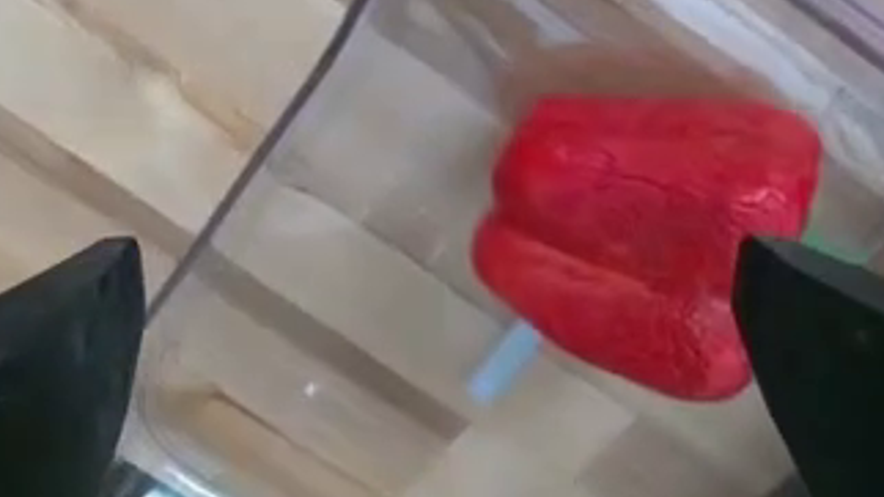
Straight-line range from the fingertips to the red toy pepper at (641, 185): 10.3cm.
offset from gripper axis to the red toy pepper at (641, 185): Right by 4.9cm, then down by 2.7cm.
